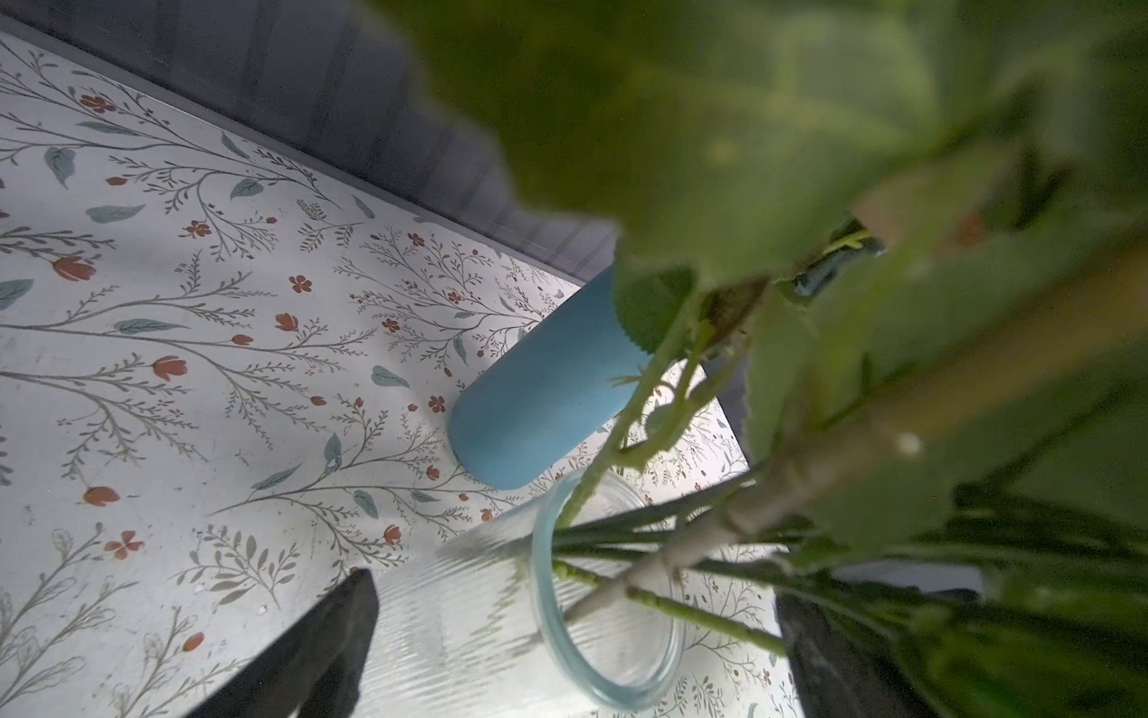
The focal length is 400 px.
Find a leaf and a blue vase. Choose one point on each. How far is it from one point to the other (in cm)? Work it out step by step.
Leaf: pixel (109, 213), depth ~ 26.4 cm
Blue vase: pixel (544, 397), depth ~ 28.2 cm
Gap in the image plane ~ 30.6 cm
Depth gap = 28.2 - 26.4 = 1.8 cm
Total distance = sqrt(gap in the image plane**2 + depth gap**2) = sqrt(30.6**2 + 1.8**2) = 30.7 cm
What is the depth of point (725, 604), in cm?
48.5
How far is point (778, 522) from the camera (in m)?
0.073
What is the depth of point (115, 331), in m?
0.236
